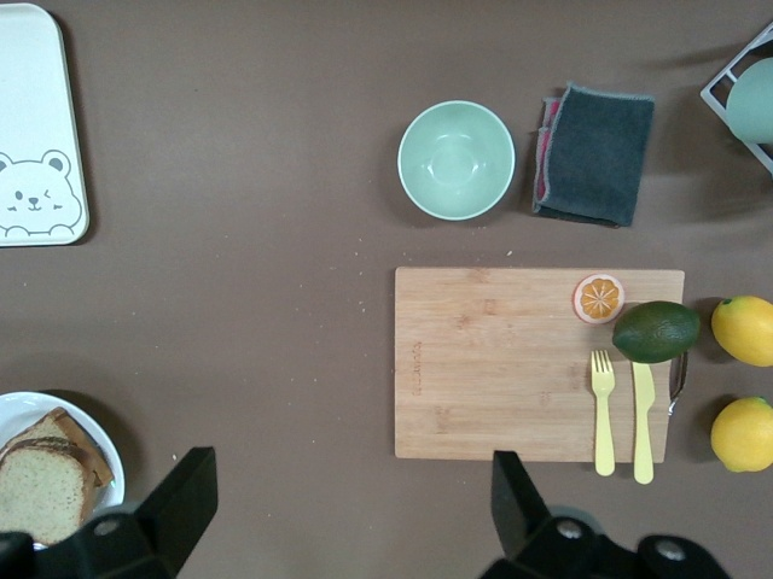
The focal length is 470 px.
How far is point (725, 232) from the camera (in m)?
0.529
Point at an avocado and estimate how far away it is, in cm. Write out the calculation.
Position in the image: (654, 332)
Edges: (656, 300), (656, 362)
Span in pixels = 362 − 300 = 62 px
Physical span ≈ 6.5 cm
Depth = focal length × physical span / span in pixels = 470 × 6.5 / 62 = 49.3 cm
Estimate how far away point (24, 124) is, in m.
0.547
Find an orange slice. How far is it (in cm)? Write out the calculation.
Position in the image: (599, 294)
Edges: (574, 299), (623, 299)
Span in pixels = 623 − 574 = 49 px
Physical span ≈ 5.6 cm
Depth = focal length × physical span / span in pixels = 470 × 5.6 / 49 = 53.7 cm
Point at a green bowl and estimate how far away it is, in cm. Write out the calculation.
Position in the image: (457, 151)
Edges: (414, 202), (497, 119)
Span in pixels = √((497 − 414)² + (202 − 119)²) = 117 px
Physical span ≈ 11.8 cm
Depth = focal length × physical span / span in pixels = 470 × 11.8 / 117 = 47.4 cm
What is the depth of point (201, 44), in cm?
52.6
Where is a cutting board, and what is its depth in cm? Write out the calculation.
Position in the image: (492, 343)
Edges: (537, 461), (539, 269)
Span in pixels = √((539 − 537)² + (461 − 269)²) = 192 px
Physical span ≈ 23.7 cm
Depth = focal length × physical span / span in pixels = 470 × 23.7 / 192 = 58.0 cm
